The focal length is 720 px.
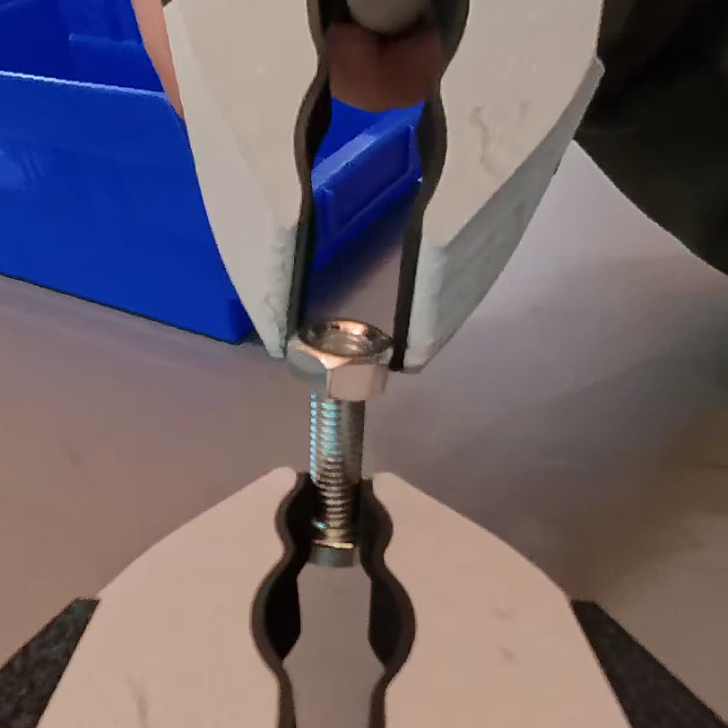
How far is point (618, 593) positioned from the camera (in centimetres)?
21.0

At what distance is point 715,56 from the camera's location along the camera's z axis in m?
0.223

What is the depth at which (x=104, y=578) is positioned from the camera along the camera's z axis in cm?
22.3

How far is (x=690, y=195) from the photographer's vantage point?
25.3 centimetres

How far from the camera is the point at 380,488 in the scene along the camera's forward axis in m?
0.116

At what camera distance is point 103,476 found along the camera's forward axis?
0.863ft

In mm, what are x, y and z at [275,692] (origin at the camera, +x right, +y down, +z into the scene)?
(-10, 37, 74)

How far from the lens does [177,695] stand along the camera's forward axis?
0.239ft

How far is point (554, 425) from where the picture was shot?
275 mm

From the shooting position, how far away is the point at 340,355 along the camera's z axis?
0.387 ft
